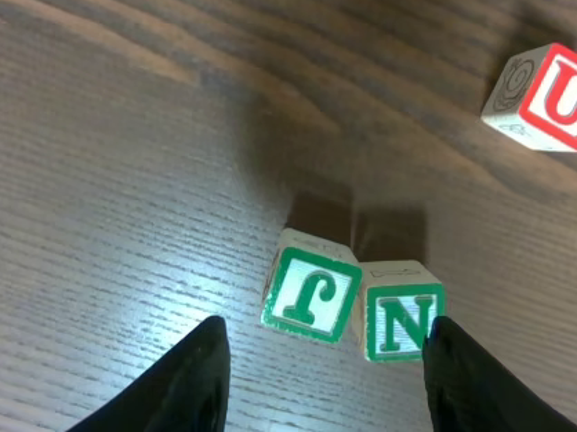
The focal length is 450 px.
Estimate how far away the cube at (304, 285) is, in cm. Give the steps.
Real size ≈ 3.1 cm
Edges: (270, 275), (354, 301)
Size in the image = sqrt((354 - 270)^2 + (301 - 275)^2) = 88 px
Distance from the camera = focal length * real size / size in the image = 450 * 3.1 / 88 = 15.9 cm
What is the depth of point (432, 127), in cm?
18.8
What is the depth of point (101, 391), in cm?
18.4
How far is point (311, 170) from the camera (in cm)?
18.4
